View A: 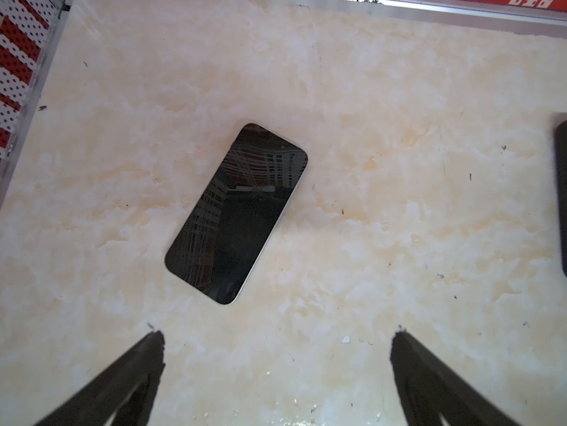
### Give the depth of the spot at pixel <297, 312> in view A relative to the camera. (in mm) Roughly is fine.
206

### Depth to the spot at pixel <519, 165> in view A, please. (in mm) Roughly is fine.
238

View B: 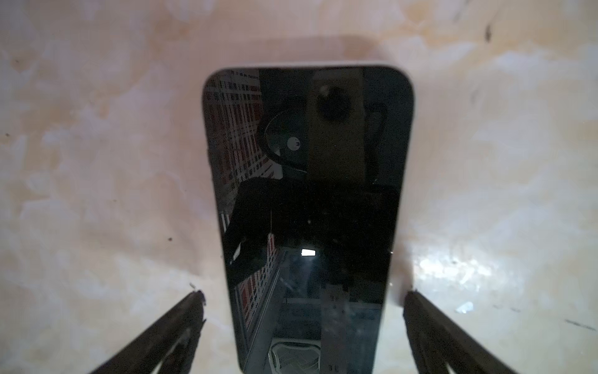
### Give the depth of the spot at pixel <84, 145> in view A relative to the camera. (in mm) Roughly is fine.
225

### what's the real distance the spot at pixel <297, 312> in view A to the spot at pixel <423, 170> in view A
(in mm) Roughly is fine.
172

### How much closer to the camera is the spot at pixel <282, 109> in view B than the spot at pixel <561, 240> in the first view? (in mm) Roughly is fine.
146

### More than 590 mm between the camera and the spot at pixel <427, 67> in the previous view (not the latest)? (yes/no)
No.

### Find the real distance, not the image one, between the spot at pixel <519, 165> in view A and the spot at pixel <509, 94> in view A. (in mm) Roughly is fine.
73

